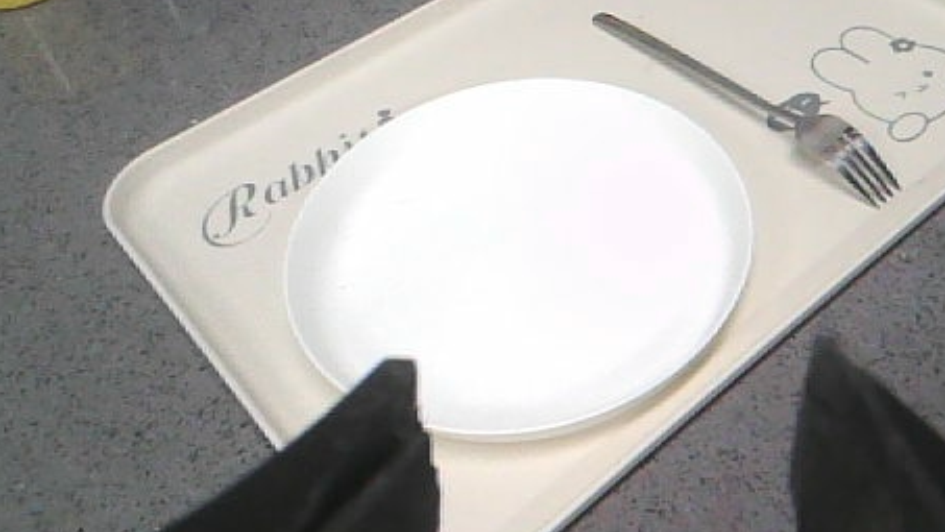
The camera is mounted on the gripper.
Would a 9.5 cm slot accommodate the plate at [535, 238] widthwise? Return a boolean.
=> false
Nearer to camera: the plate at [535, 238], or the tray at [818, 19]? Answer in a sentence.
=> In the comparison between the plate at [535, 238] and the tray at [818, 19], the closer to the camera is the plate.
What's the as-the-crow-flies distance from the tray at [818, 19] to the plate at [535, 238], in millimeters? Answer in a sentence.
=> distance from the tray at [818, 19] to the plate at [535, 238] is roughly 195 mm
